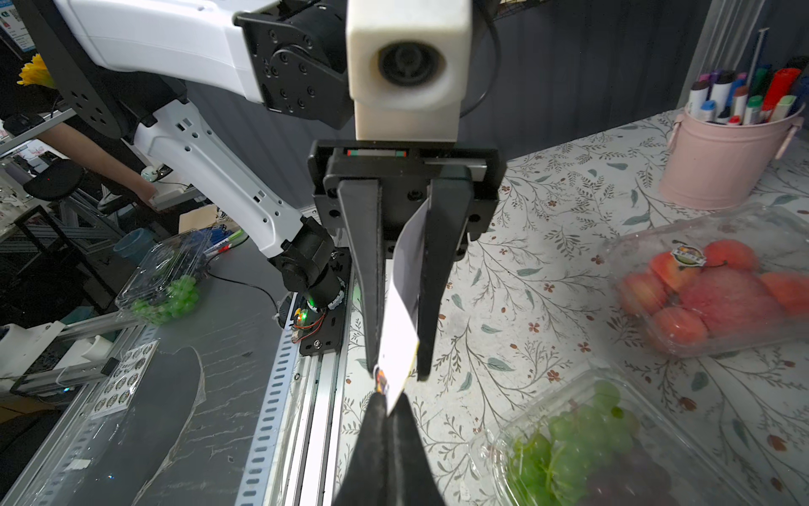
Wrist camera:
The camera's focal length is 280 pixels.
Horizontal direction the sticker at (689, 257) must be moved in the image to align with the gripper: left.
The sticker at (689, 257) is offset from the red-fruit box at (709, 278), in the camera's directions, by 15 millimeters to the left, 19 millimeters up and 4 millimeters forward.
